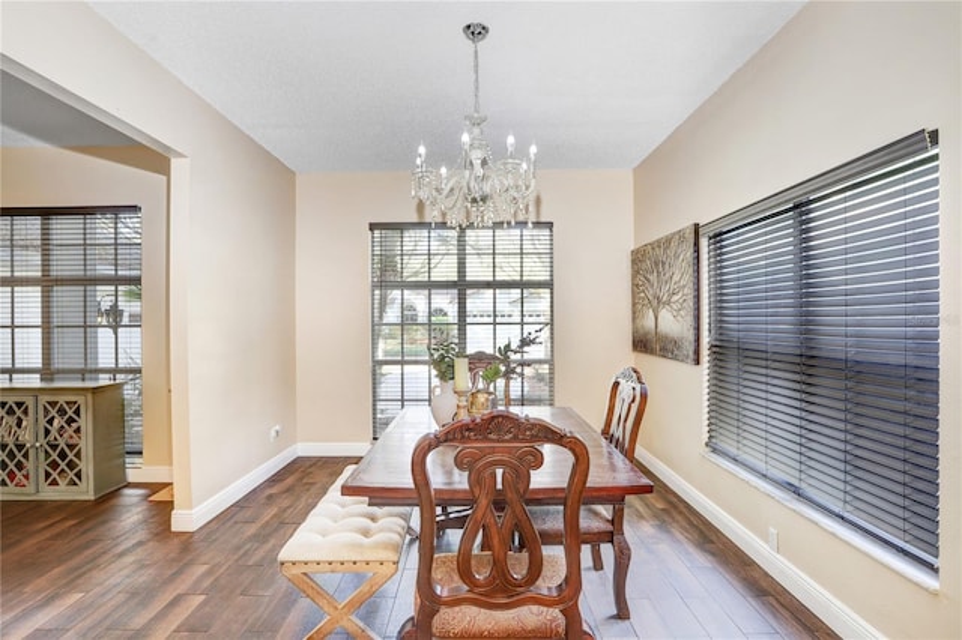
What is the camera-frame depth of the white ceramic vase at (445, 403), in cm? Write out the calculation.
Edges: (441, 380), (441, 427)
Physical size across the line of sight ≈ 25.2 cm
Size in the image = 427 - 380 = 47 px
Focal length ≈ 460 px
Distance = focal length × physical size / size in the image = 460 × 25.2 / 47 = 246.6 cm
